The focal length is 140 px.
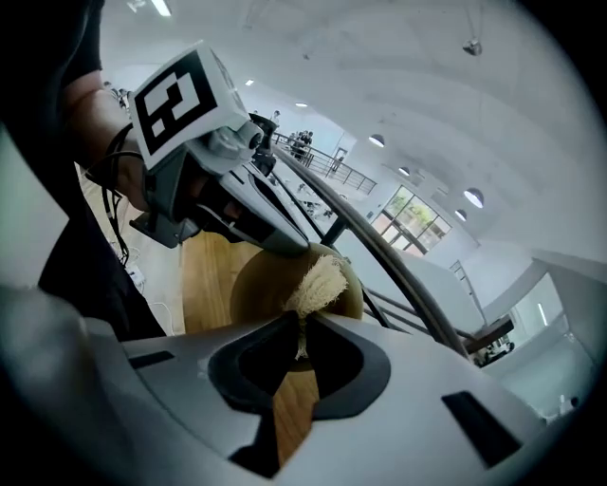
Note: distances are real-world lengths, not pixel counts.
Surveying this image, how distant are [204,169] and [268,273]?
100 mm

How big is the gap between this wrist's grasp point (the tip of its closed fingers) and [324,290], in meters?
0.029

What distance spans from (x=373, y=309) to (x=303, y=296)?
651mm

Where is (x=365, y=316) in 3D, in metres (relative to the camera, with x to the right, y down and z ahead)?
(1.043, 1.214, 2.046)

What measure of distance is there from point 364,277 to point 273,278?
2356mm

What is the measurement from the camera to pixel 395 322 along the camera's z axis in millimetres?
1669

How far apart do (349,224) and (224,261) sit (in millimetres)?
580

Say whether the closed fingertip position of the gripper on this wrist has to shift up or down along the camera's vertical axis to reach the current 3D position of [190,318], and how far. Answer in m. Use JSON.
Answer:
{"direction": "down", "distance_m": 0.171}

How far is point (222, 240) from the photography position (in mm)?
576

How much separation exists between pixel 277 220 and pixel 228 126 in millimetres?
84

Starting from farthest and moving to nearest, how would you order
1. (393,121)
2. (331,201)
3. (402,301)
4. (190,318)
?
(393,121) → (402,301) → (331,201) → (190,318)

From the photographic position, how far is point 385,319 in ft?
1.836

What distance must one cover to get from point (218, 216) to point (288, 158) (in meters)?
1.216

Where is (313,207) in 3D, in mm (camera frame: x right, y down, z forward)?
(482, -1352, 5530)

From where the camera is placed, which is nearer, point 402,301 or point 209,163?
point 209,163

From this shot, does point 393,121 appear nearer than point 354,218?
No

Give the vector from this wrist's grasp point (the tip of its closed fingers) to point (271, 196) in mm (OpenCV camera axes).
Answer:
(-24, -100, 39)

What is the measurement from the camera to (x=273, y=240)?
12.0cm

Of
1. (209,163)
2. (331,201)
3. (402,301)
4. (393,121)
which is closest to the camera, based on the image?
(209,163)

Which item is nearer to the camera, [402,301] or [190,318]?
[190,318]

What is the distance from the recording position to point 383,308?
1845mm

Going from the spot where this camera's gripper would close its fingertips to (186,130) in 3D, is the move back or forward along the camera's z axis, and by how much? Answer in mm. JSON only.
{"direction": "back", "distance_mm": 51}

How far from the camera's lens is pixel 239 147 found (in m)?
0.098

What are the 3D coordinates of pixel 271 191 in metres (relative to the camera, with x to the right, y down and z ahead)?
(-0.032, -0.055, 0.148)

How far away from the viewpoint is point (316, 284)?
0.112 meters

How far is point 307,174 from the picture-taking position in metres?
0.924

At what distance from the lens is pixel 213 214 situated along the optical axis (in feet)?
0.325
